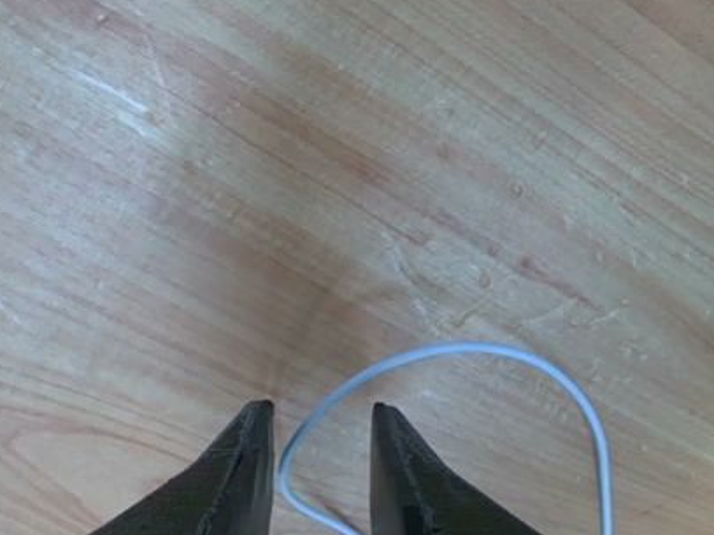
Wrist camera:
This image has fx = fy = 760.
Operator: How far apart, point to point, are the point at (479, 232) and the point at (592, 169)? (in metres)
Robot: 0.024 metres.
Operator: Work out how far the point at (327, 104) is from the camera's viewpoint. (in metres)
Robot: 0.140 metres.
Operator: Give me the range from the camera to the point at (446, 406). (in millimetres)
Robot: 161 millimetres.
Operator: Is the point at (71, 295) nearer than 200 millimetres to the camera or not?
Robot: Yes.
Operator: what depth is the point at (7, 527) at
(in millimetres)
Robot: 160 millimetres.
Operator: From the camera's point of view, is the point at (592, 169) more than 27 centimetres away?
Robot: No.
